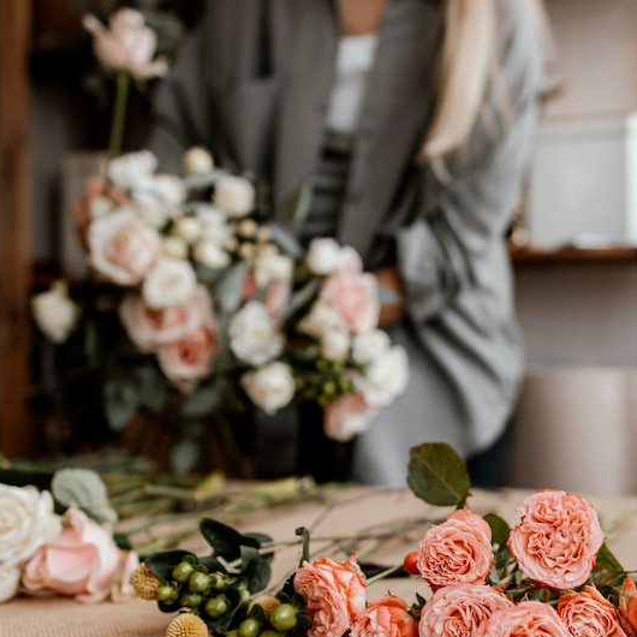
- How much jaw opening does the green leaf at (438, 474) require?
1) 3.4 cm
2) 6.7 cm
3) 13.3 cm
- 1)
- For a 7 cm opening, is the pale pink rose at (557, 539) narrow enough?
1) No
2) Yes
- 2)
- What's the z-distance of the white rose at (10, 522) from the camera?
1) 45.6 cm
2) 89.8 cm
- 2)
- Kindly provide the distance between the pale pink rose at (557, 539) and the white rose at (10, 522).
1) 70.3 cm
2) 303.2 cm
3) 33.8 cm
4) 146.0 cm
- 3)
